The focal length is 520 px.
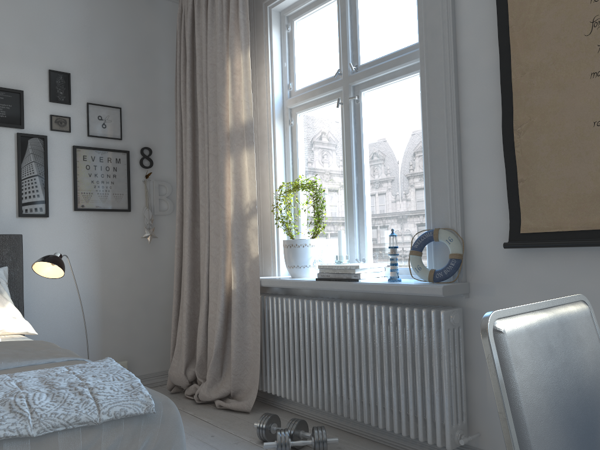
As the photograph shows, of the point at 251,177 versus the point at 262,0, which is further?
the point at 262,0

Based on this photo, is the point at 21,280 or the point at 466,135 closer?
the point at 466,135

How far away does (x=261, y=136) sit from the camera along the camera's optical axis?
315 cm

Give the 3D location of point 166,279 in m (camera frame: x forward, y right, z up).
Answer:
(3.68, -0.95, -0.32)

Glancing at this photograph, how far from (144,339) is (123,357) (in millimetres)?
177

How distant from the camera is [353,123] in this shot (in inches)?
106

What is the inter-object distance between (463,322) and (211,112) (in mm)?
1910

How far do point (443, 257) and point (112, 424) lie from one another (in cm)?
145

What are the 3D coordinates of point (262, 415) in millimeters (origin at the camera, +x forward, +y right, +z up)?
(2477, -177, -864)

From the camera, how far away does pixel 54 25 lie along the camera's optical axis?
3.27m

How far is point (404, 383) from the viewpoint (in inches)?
86.1

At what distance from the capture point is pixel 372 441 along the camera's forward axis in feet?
7.96

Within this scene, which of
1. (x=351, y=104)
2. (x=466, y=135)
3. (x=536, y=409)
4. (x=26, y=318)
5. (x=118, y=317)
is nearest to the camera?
(x=536, y=409)

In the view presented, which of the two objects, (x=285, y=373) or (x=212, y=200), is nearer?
(x=285, y=373)

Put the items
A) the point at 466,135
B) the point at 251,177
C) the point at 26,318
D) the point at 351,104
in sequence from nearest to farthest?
the point at 466,135 → the point at 351,104 → the point at 251,177 → the point at 26,318

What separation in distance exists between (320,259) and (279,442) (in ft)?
3.12

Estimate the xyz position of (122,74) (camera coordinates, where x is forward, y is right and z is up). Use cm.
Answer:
(354, -121, 109)

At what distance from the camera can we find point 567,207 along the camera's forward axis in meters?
1.78

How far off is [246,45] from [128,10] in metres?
1.22

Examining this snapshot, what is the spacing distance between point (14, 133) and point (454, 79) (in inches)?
99.6

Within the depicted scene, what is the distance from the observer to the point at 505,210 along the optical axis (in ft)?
6.50

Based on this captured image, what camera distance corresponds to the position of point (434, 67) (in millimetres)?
2199

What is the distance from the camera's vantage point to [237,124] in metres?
2.96
